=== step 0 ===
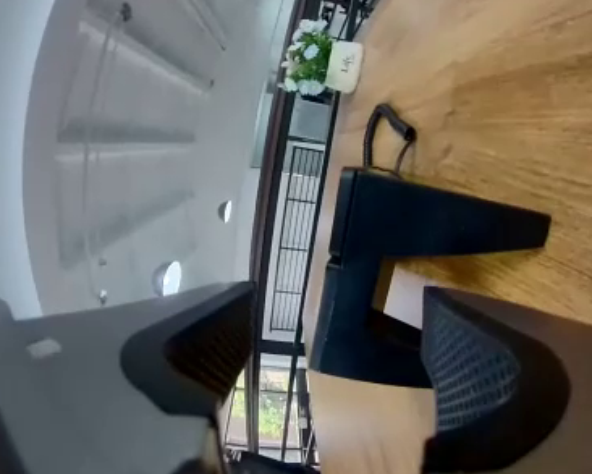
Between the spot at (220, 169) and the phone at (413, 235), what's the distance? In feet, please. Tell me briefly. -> ~19.7 feet
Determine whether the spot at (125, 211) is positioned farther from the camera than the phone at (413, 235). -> Yes
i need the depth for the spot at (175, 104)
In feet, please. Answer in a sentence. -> That's 13.3 feet.
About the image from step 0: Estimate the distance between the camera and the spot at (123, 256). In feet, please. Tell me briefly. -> Maybe 12.5 feet.
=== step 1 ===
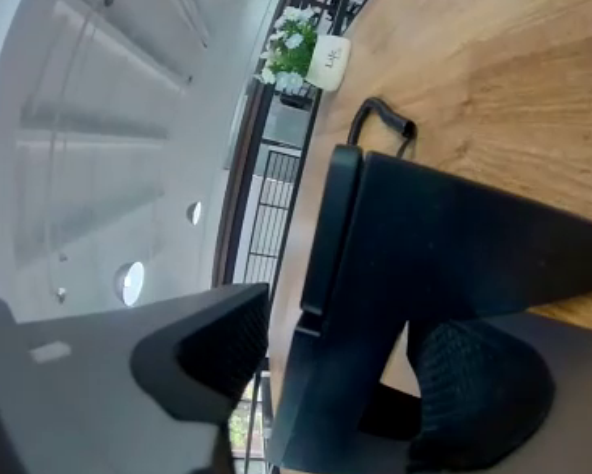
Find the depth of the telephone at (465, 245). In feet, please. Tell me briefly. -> Looks like 0.2 feet.
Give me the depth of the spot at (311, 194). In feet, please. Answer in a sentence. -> The spot at (311, 194) sits about 1.8 feet away.
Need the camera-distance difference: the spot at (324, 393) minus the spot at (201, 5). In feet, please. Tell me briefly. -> -10.6 feet, approximately.
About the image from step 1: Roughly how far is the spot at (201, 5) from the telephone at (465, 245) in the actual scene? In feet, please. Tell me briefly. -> Straight line: 18.8 feet.
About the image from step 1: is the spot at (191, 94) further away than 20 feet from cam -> No
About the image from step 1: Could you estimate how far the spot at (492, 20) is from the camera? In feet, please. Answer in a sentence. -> Its depth is about 0.3 feet.
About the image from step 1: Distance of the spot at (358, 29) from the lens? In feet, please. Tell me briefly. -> 1.3 feet, roughly.
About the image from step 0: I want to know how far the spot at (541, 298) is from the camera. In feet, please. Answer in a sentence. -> I'd estimate 0.3 feet.
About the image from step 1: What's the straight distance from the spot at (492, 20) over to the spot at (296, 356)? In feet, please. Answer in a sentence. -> The distance is about 0.7 feet.
